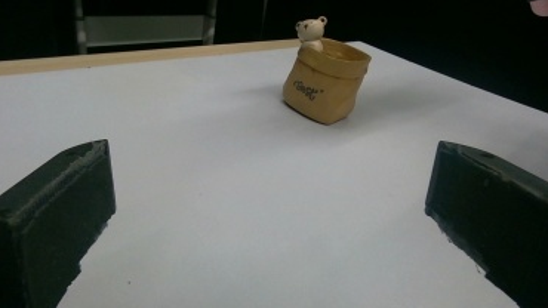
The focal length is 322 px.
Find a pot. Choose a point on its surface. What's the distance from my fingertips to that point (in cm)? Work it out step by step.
Where the fingertips would meet: pixel (270, 148), depth ≈ 11.2 cm
Pot: pixel (326, 82), depth ≈ 33.8 cm
Forward = object depth - fingertip depth = 33.8 - 11.2 = 22.6 cm
Right of the fingertips ≈ 8.1 cm
Down from the fingertips ≈ -5.7 cm
Straight-line distance = sqrt(forward^2 + right^2 + down^2) = sqrt(22.6^2 + 8.1^2 + (-5.7)^2) = 24.7 cm
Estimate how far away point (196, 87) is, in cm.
39.1
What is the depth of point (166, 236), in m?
0.20
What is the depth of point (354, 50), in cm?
36.9
